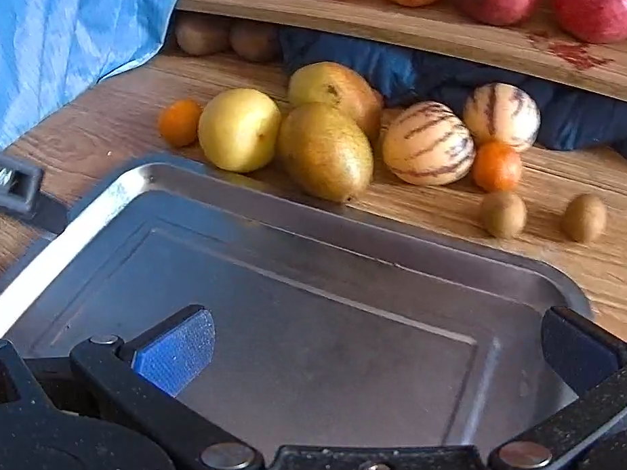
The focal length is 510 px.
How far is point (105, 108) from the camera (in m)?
0.393
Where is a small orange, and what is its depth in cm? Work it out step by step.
Pixel: (497, 168)
Edge pixels: (472, 166), (522, 166)
Span in the image = 522 - 472 = 50 px
Physical span: about 3.1 cm
Distance = focal length * physical span / span in the image = 510 * 3.1 / 50 = 31.6 cm
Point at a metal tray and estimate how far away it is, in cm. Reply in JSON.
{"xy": [362, 328], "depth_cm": 23.8}
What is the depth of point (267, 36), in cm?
42.7
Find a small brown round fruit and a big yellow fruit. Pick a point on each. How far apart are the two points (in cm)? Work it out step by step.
Small brown round fruit: pixel (501, 208), depth: about 27.7 cm
Big yellow fruit: pixel (241, 120), depth: about 29.7 cm
Difference in the image plane: about 15.9 cm
Depth difference = 29.7 - 27.7 = 2.0 cm
Distance = sqrt(difference in the image plane^2 + depth difference^2) = sqrt(15.9^2 + 2.0^2) = 16.0 cm
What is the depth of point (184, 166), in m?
0.310
